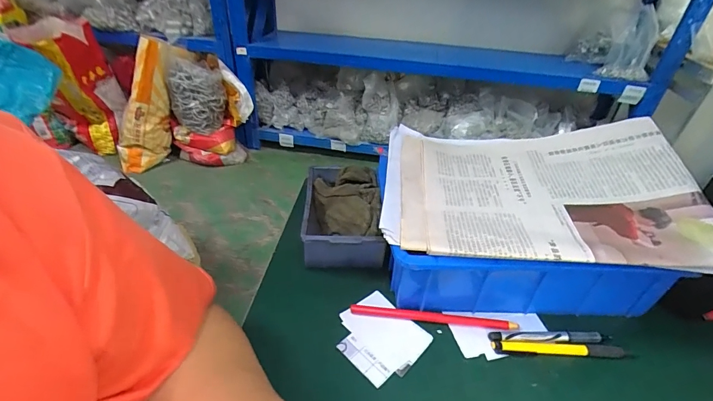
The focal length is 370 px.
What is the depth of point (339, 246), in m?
0.43
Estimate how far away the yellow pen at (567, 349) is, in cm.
35.2
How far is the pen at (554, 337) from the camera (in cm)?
36.1
